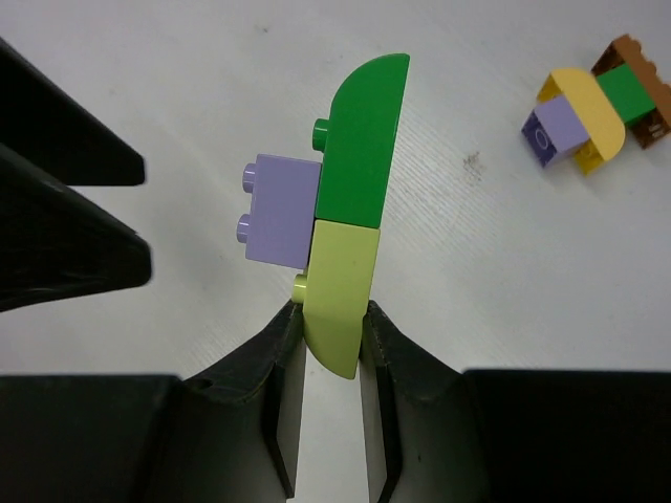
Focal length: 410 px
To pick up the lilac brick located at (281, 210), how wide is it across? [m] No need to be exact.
0.02 m

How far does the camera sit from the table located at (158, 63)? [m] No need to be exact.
0.34 m

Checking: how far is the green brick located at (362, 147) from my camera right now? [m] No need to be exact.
0.11 m

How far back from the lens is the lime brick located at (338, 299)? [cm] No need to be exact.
12 cm

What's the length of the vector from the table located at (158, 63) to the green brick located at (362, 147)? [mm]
298 mm

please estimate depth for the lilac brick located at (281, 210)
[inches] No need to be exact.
5 in

